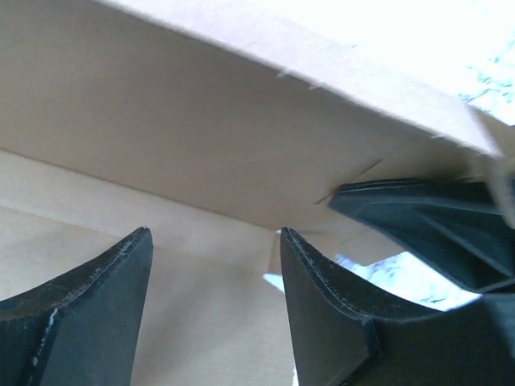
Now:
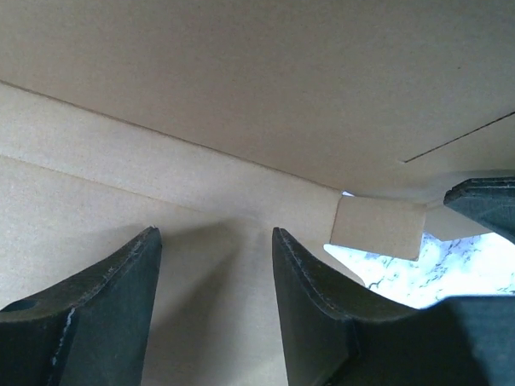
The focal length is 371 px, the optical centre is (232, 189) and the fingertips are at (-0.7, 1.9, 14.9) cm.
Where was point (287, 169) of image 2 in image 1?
[230, 212]
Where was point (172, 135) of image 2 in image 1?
[137, 188]
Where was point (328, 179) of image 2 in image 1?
[262, 220]
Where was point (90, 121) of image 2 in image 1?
[71, 178]
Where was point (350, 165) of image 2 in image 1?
[277, 208]
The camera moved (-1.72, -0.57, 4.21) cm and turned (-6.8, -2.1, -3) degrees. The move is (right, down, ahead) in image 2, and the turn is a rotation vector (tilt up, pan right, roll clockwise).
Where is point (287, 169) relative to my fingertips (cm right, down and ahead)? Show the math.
In image 1: (230, 212)
Lens distortion: small
With the camera's turn undone = (230, 212) rotated by (6.8, 2.1, 3) degrees = (244, 168)
Parallax in x = 244 - 287 = -43 px
Pixels from centre = 244 - 232 = 12 px
Depth = (focal length * move right - pixels from centre * move ahead) / parallax = (371 * (-1.72) - 12 * 4.21) / (-43) = (-638.12 - 50.52) / (-43) = -688.64 / (-43) = 16.0 cm
Right of the camera = (x - centre x) * depth / focal length = (287 - 232) * 16.0 / 371 = 2.4 cm
Down from the camera = (y - centre y) * depth / focal length = (169 - 189) * 16.0 / 371 = -0.9 cm
Offset = (right, down, depth) - fingertips = (2.4, -0.9, 16.0) - (-0.7, 1.9, 14.9) = (3.1, -2.8, 1.1) cm
If I closed now, would that point be between the fingertips? no
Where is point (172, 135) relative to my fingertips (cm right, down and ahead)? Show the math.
In image 1: (137, 188)
Lens distortion: small
With the camera's turn undone = (137, 188) rotated by (6.8, 2.1, 3) degrees = (152, 139)
Parallax in x = 152 - 172 = -20 px
Pixels from centre = 152 - 232 = -80 px
Depth = (focal length * move right - pixels from centre * move ahead) / parallax = (371 * (-1.72) - (-80) * 4.21) / (-20) = (-638.12 - (-336.8)) / (-20) = -301.32 / (-20) = 15.1 cm
Right of the camera = (x - centre x) * depth / focal length = (172 - 232) * 15.1 / 371 = -2.4 cm
Down from the camera = (y - centre y) * depth / focal length = (135 - 189) * 15.1 / 371 = -2.2 cm
Offset = (right, down, depth) - fingertips = (-2.4, -2.2, 15.1) - (-0.7, 1.9, 14.9) = (-1.7, -4.1, 0.2) cm
If I closed now, would that point be between the fingertips? no
